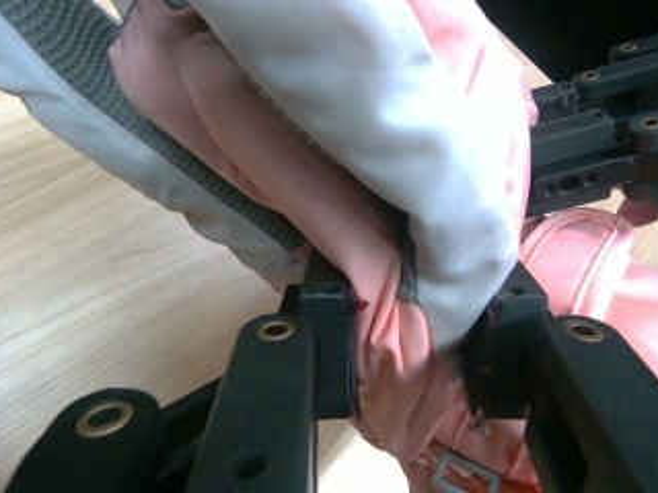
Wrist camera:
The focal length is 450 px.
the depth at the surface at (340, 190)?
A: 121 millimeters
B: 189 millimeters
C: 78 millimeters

C

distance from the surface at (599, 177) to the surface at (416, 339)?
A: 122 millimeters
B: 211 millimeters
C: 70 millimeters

C

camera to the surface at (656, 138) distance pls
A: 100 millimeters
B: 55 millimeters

A

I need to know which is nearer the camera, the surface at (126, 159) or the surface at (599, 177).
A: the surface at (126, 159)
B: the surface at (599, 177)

A

